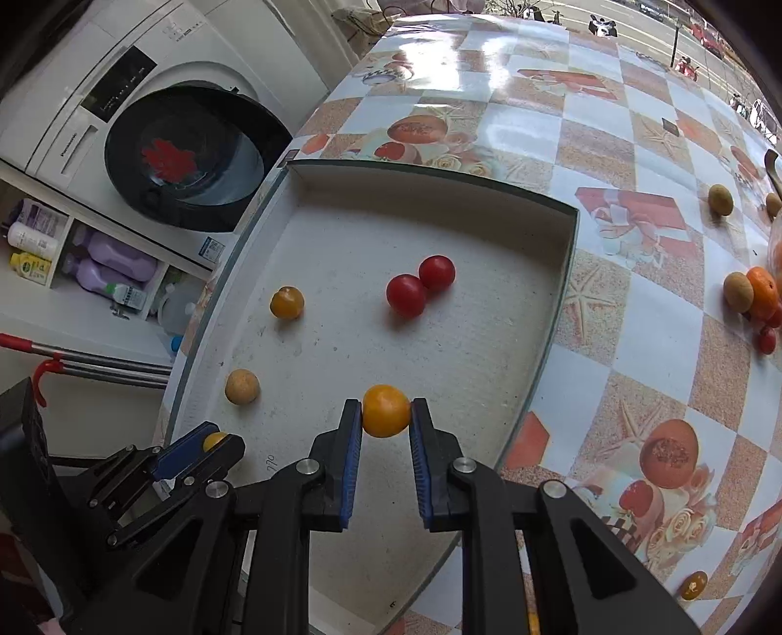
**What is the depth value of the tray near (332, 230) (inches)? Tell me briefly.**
The tray near (332, 230) is at a depth of 8.2 in.

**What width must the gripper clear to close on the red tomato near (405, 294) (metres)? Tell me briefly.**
In reality, the red tomato near (405, 294) is 0.021 m wide.

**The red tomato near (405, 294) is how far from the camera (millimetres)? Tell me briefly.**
In this image, the depth of the red tomato near (405, 294) is roughly 156 mm.

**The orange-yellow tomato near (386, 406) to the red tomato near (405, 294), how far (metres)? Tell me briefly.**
From the orange-yellow tomato near (386, 406) to the red tomato near (405, 294) it is 0.067 m.

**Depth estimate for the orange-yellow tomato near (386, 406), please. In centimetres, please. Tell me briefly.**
The camera sees the orange-yellow tomato near (386, 406) at a depth of 11.0 cm.

